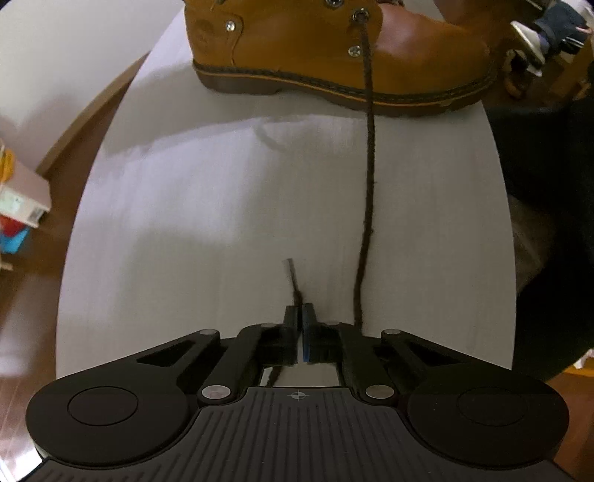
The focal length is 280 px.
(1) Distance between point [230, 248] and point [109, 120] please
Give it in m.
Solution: My estimate is 1.621m.
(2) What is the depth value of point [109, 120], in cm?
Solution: 122.4cm.
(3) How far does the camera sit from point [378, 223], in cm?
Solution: Around 19.7cm.
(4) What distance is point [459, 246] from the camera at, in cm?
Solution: 18.6cm from the camera.
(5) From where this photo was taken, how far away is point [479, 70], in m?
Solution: It's about 0.184m away.
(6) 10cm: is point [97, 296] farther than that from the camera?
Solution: yes
